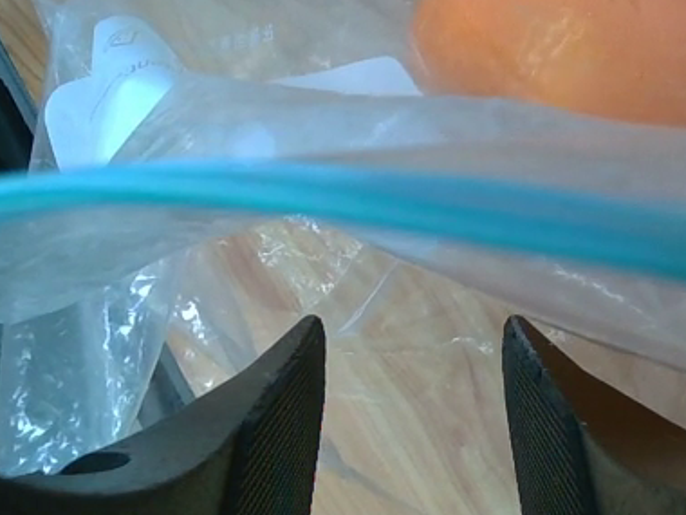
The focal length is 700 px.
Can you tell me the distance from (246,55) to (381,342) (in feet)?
0.345

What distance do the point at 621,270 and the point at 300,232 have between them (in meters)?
0.100

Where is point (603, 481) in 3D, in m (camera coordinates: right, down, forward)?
(0.028, 0.024, 0.072)

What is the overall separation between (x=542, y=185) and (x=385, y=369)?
0.072 metres

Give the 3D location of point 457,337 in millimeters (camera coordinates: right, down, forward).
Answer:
(33, 23, 199)

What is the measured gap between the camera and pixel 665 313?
170 mm

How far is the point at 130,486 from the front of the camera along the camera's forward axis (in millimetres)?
65

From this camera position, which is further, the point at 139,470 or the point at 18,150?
the point at 18,150

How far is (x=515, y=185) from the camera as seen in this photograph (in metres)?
0.184

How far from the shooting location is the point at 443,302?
0.659 ft

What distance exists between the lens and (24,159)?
0.289 m

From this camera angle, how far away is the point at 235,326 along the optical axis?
237 millimetres

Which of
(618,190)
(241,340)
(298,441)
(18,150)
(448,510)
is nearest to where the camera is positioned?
(298,441)

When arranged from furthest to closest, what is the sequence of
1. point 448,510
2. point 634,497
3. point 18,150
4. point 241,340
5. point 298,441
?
1. point 18,150
2. point 241,340
3. point 448,510
4. point 298,441
5. point 634,497

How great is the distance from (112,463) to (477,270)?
0.129 meters

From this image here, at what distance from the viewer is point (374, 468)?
0.694ft

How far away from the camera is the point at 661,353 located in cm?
17.1

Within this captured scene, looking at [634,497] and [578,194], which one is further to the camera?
[578,194]

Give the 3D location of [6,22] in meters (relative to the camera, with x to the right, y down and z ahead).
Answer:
(-0.135, -0.095, 0.295)

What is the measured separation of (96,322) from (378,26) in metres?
0.144

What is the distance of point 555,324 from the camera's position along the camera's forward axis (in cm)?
18.6

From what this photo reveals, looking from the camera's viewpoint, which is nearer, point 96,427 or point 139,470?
point 139,470

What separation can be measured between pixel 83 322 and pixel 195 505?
0.682 feet
